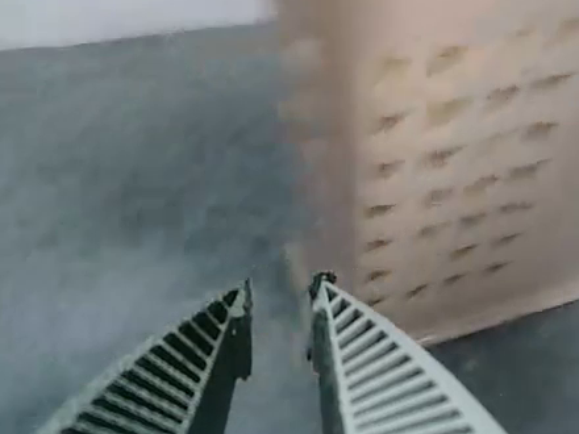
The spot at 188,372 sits 0.105 m from the camera.
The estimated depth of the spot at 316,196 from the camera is 0.193 m.
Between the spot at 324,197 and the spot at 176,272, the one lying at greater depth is the spot at 176,272.
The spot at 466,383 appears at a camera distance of 0.219 m.
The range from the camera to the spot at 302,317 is 0.241 m.
